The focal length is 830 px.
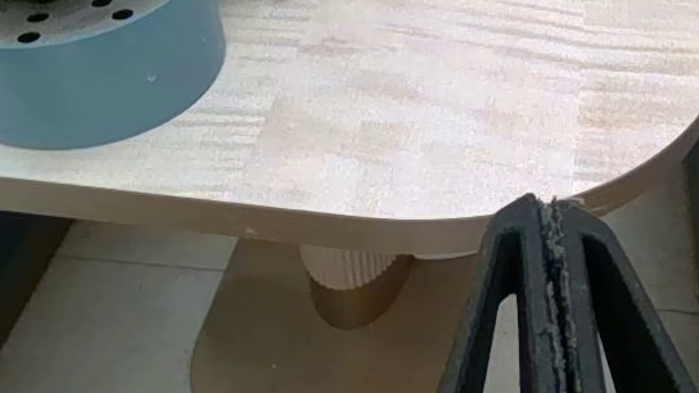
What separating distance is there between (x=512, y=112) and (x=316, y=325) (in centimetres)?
88.3

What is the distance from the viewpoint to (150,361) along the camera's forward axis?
120.3cm

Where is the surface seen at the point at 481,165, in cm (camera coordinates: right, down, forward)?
(5.2, -1.2, 31.8)

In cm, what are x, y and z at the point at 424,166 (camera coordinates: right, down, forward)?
(3.0, -1.1, 32.2)

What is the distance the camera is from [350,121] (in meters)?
0.35

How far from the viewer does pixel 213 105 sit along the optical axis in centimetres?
36.5

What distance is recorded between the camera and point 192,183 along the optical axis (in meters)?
0.33

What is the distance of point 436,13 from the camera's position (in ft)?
1.28

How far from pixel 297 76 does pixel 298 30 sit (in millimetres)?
34

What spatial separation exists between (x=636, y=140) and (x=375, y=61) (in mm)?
121

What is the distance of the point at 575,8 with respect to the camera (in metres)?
0.38

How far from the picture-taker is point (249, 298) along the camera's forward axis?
123.8cm

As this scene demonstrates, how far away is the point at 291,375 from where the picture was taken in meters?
1.13

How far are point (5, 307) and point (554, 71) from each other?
3.423 feet

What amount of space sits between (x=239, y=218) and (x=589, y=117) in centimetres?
14.4

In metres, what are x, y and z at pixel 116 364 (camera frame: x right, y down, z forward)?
(-0.324, 0.239, 1.209)

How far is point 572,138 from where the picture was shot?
32.1 cm

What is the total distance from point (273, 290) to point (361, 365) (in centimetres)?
19.4
